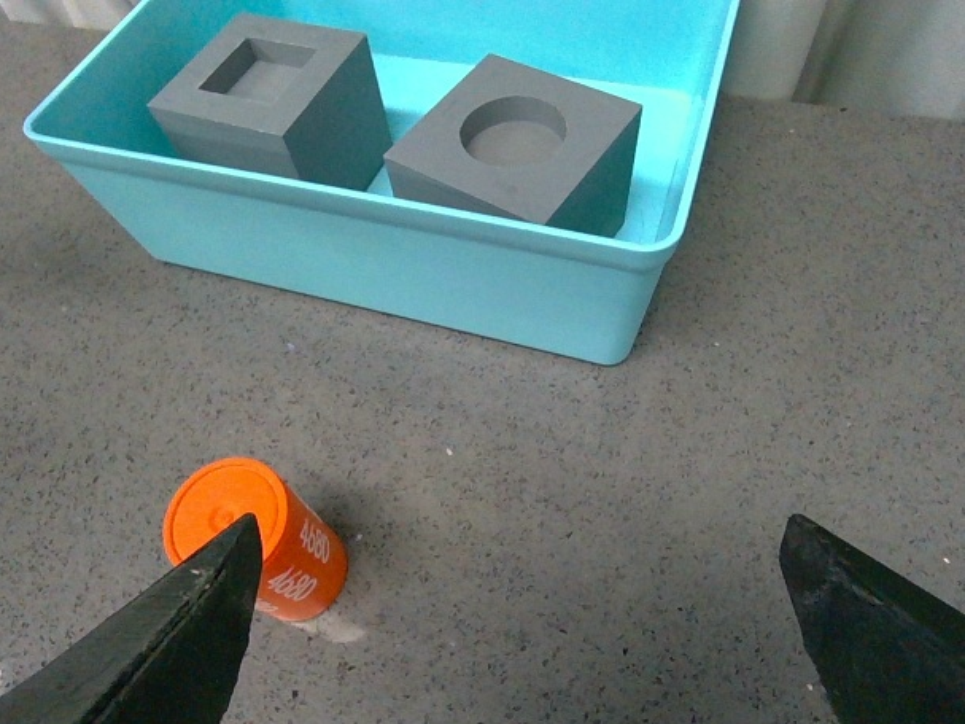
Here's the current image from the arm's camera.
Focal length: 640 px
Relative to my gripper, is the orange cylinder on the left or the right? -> Left.
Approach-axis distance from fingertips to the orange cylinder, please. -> 9.5 cm.
